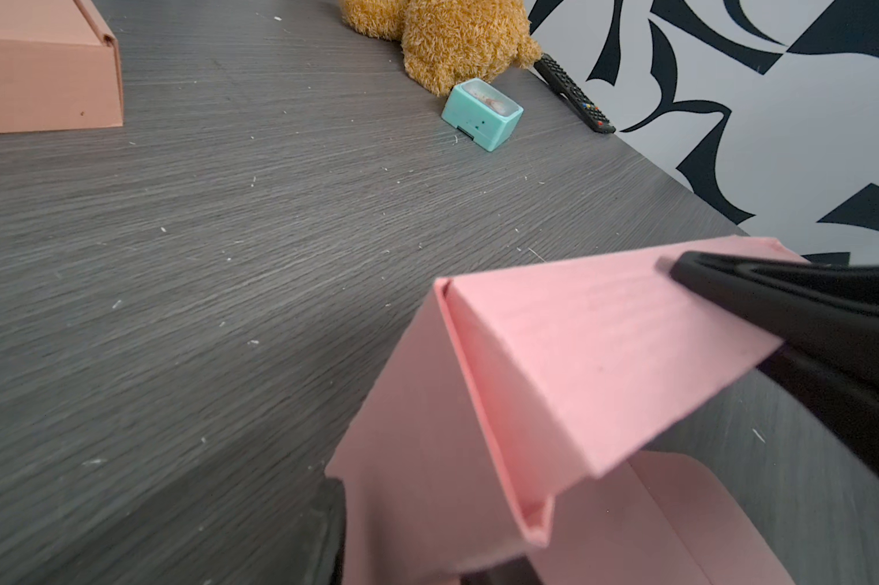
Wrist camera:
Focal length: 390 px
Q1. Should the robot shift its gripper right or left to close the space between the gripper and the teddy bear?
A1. right

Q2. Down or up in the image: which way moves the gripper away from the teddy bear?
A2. down

